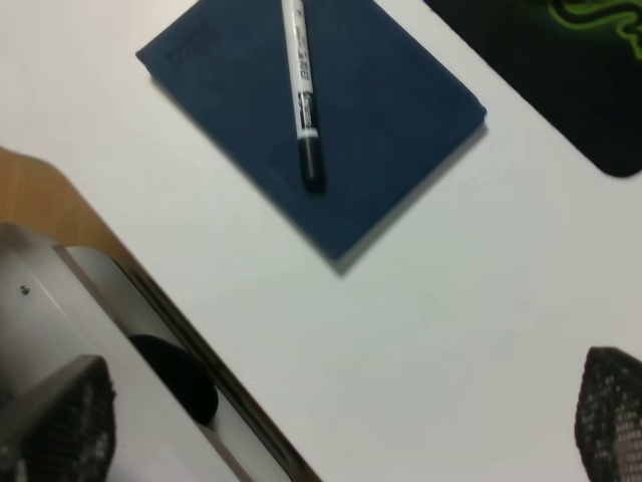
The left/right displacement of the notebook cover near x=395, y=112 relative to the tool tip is five centimetres to the right.
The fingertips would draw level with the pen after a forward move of thirty-one centimetres.
